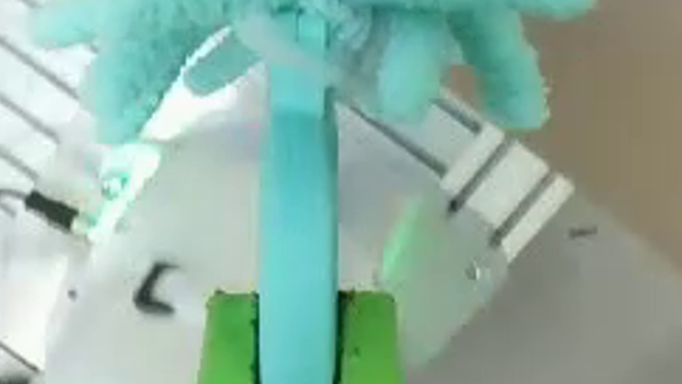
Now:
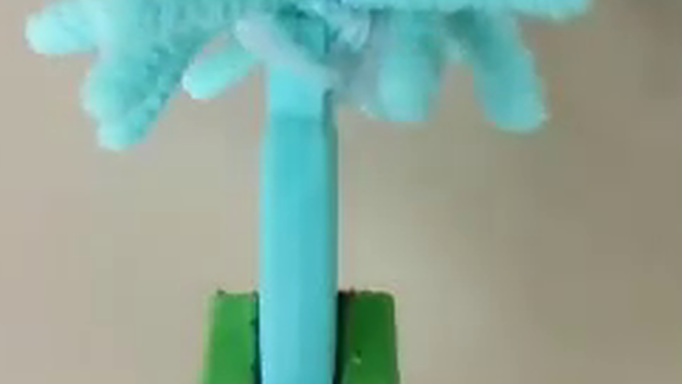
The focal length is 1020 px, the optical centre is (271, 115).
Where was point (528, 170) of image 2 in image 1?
out of view
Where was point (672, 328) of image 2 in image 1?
out of view
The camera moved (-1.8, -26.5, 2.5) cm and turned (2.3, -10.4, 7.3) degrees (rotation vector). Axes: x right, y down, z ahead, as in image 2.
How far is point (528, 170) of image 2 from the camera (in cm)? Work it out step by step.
Match in image 1: out of view, so can't triangulate
Depth: about 26.5 cm
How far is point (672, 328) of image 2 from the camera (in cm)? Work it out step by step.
Match in image 1: out of view, so can't triangulate
Depth: about 26.6 cm
